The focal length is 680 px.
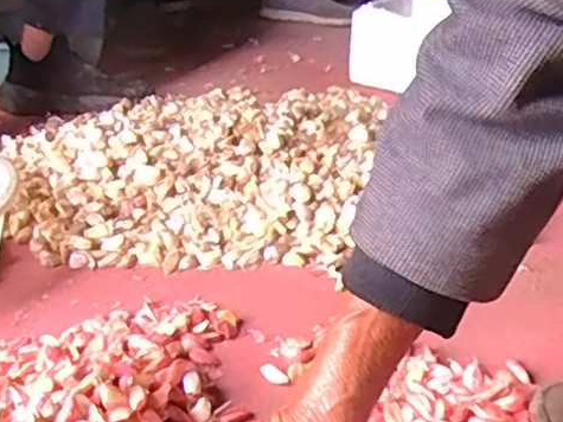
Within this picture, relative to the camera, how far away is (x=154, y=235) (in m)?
0.75

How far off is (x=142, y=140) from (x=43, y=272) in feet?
0.76

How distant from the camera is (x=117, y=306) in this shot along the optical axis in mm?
647

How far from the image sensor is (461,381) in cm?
54.0

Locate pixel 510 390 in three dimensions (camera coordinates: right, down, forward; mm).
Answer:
(170, 134, 521)

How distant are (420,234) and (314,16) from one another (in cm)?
159.5

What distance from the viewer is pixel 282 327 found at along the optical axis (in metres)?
0.62

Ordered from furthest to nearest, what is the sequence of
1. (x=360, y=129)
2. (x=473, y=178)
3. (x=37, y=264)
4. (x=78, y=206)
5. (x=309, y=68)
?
1. (x=309, y=68)
2. (x=360, y=129)
3. (x=78, y=206)
4. (x=37, y=264)
5. (x=473, y=178)

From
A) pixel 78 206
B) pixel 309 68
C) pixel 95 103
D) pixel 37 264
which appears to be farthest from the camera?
pixel 309 68

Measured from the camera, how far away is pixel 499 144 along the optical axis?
1.017ft

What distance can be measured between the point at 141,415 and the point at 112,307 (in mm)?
214

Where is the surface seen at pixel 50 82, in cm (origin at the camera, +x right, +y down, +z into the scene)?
(-41.1, -22.8, 117.3)

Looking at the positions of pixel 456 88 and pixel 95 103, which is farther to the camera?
pixel 95 103

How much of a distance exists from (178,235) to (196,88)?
1.944ft

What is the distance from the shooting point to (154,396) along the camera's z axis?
0.47 m

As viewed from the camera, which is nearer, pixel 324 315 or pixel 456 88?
pixel 456 88

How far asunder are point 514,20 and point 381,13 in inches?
41.00

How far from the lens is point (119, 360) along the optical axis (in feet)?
1.69

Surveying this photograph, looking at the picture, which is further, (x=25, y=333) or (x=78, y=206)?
(x=78, y=206)

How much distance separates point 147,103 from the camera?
1103mm

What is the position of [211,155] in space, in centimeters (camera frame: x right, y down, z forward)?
(-9.0, -7.1, 86.3)

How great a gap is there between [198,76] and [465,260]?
110.2cm

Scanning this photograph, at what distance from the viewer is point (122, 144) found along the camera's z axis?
864 millimetres
